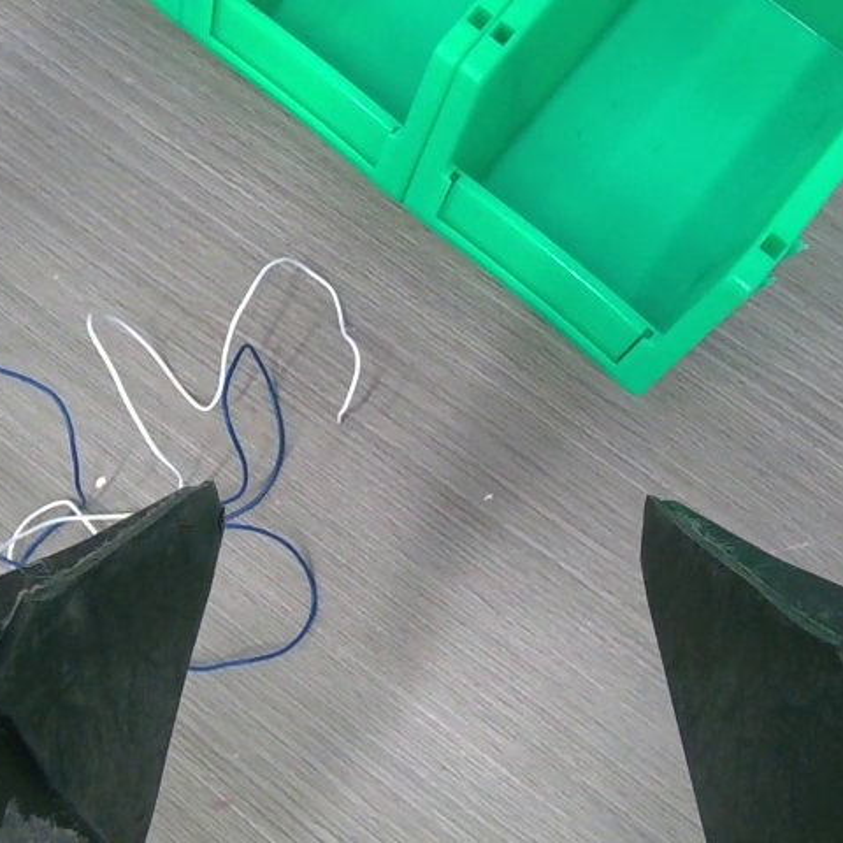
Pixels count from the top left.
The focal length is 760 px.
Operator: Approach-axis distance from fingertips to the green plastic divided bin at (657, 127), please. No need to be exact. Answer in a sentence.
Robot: The fingertips would draw even with the green plastic divided bin at (657, 127) after a forward move of 22 centimeters.
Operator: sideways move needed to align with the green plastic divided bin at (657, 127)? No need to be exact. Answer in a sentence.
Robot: In the left-right direction, the green plastic divided bin at (657, 127) is displaced from the claw by 9 centimeters right.
